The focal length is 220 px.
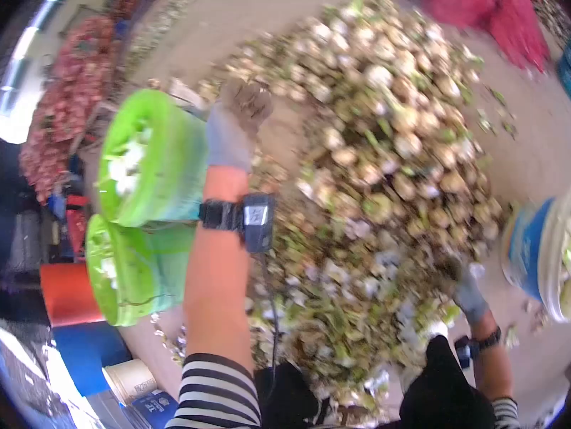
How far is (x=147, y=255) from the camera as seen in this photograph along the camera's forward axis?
451 mm

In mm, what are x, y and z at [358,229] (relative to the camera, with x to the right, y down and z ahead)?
(174, 35, 501)

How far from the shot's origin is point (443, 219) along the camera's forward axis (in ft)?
1.20

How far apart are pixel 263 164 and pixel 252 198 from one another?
15.25 inches

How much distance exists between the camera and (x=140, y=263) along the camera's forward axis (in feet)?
1.36

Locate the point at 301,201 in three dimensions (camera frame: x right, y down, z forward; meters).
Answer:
(0.042, -0.034, 0.577)

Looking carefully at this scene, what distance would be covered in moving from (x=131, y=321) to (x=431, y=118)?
81.6 centimetres

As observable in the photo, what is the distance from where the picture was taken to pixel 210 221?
0.25 m

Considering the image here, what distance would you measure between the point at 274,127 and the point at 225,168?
423 millimetres

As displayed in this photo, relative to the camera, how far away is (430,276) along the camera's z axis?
394 millimetres

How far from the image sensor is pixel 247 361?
22.2 cm

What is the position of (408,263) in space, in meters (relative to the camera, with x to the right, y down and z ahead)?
(0.277, 0.114, 0.430)

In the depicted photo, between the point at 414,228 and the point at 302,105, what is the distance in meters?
0.45

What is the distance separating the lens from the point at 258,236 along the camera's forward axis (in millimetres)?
251

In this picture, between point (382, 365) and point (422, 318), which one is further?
point (382, 365)

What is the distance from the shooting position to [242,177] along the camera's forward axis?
0.885 feet

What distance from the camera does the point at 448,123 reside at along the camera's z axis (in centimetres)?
34.5

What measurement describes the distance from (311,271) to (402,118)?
15.40 inches

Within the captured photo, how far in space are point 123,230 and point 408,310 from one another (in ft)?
2.15
